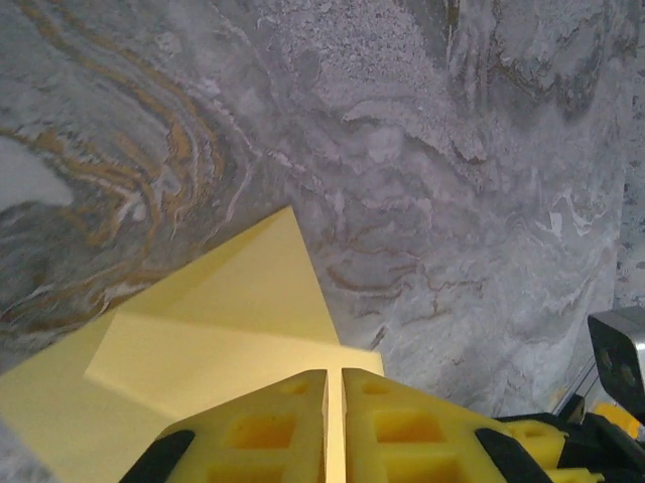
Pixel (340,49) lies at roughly 15.0 centimetres from the camera.
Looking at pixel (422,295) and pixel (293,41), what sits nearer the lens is pixel (293,41).
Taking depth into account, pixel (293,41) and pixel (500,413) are 30.2 centimetres apart.
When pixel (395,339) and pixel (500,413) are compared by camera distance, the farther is pixel (500,413).
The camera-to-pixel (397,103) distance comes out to 17.7 centimetres.
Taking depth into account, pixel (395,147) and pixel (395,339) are 9.4 centimetres apart.
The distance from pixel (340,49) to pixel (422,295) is 12.7 centimetres.
